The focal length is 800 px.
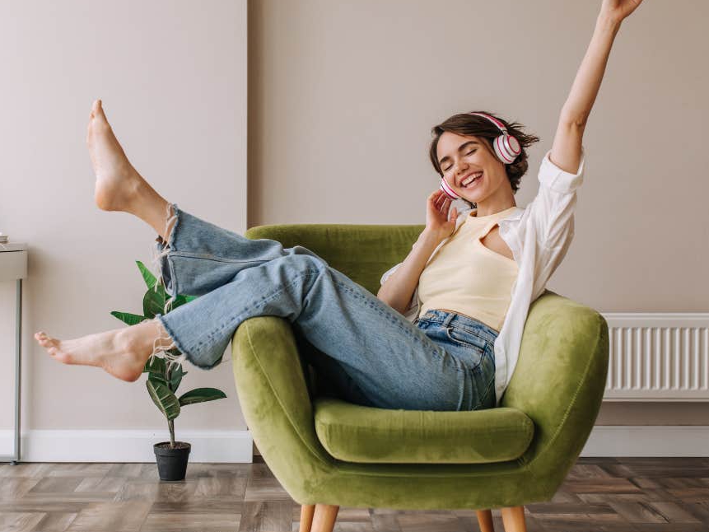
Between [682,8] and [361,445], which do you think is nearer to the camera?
[361,445]

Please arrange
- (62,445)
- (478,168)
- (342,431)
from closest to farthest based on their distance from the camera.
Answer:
(342,431) < (478,168) < (62,445)

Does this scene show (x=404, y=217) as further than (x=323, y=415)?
Yes

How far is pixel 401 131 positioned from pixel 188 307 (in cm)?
157

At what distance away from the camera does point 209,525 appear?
7.06ft

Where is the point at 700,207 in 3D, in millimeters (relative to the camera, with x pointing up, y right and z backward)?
(216, 1257, -3065)

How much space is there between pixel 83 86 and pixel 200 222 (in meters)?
1.41

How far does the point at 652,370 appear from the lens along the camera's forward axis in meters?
2.91

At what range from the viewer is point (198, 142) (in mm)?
2779

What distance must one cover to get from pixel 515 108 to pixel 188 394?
1545mm

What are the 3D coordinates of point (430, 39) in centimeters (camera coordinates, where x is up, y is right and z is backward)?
(83, 27, -295)

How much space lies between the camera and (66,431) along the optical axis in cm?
277

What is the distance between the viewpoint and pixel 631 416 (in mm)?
3068

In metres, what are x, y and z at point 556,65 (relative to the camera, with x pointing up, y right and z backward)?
(0.73, 0.73, -2.99)

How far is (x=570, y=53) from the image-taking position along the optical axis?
9.81 feet

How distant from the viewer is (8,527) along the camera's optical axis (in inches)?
81.6

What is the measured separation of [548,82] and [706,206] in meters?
0.74

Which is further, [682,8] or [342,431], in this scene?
[682,8]

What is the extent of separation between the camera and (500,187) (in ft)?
6.49

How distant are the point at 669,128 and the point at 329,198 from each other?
49.8 inches

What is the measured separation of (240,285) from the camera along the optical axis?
1581 mm

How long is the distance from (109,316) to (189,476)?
623 millimetres

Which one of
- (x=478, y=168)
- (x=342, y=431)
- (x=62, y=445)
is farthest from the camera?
(x=62, y=445)
